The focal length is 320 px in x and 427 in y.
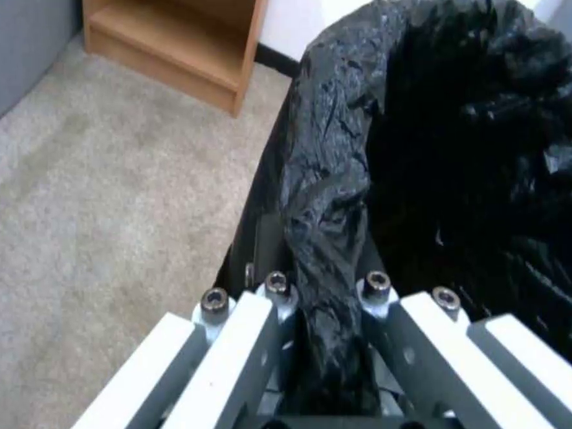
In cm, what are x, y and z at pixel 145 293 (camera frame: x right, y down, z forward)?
(-21.1, 8.9, 47.0)

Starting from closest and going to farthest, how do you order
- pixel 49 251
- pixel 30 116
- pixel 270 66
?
pixel 49 251 → pixel 30 116 → pixel 270 66

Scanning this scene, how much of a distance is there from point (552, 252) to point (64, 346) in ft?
1.639

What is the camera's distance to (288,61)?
3.470 ft

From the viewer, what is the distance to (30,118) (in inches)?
22.74

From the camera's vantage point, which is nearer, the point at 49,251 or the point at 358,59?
the point at 358,59

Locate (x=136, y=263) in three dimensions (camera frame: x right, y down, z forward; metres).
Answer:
(-0.235, 0.057, 0.492)

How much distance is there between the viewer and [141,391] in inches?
2.46

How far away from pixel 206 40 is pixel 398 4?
2.704 ft

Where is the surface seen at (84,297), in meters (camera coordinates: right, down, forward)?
(-0.282, 0.087, 0.434)

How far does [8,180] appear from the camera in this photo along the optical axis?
0.490 m

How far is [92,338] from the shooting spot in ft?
1.342

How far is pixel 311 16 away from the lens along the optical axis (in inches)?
39.27

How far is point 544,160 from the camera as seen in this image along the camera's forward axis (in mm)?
194

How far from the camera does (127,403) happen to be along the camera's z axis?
0.061 metres

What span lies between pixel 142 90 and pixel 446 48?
29.21 inches

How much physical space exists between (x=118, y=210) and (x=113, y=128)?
18.3cm

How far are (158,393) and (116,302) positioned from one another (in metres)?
0.443

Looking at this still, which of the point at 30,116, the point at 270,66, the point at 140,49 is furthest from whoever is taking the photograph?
the point at 270,66

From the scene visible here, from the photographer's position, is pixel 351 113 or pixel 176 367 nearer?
pixel 176 367

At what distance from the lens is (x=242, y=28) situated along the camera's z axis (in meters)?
0.991

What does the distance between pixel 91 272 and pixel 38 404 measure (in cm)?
14.4

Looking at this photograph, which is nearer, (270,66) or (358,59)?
(358,59)
